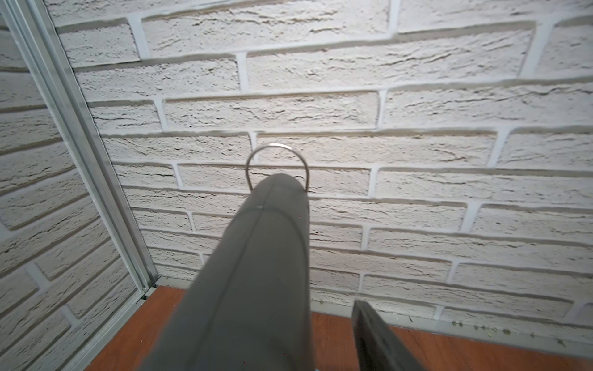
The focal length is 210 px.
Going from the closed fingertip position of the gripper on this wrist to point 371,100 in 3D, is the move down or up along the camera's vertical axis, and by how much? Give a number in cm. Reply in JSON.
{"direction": "up", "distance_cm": 15.4}

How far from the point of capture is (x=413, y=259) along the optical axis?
0.333 m

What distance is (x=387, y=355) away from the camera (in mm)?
65

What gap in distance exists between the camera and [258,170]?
32.7 cm

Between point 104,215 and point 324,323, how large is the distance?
1.494 feet

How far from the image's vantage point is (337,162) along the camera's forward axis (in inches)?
11.56

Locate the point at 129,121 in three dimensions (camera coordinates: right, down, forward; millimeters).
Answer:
(-265, -108, 340)

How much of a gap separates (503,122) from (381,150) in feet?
0.422

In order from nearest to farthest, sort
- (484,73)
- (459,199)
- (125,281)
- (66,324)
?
(484,73) < (459,199) < (66,324) < (125,281)

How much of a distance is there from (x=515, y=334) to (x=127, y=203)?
0.733 meters

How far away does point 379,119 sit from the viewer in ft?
0.847

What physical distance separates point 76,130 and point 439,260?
0.614m

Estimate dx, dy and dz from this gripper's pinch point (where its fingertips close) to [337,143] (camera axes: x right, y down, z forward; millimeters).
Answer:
(62, -111, 187)

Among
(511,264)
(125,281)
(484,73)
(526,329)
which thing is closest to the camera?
(484,73)

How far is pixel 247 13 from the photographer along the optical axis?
239 millimetres

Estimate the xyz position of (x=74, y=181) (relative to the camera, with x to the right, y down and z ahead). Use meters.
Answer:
(-0.374, -0.017, 0.358)

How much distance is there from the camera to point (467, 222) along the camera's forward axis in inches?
11.39

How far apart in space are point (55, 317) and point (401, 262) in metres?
0.578

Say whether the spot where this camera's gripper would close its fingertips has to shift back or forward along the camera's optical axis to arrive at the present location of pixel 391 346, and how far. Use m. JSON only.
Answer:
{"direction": "back", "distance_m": 0.029}

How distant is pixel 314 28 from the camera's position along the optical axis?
0.232 metres

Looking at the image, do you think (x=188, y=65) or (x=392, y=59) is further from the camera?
(x=188, y=65)

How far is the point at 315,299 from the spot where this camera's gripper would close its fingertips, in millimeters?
357

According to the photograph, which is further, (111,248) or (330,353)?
(111,248)

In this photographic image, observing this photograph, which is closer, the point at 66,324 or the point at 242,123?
the point at 242,123

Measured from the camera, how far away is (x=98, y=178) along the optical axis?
1.238 ft

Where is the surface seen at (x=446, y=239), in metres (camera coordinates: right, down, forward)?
(0.228, 0.066, 0.306)

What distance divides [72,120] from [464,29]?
0.541 meters
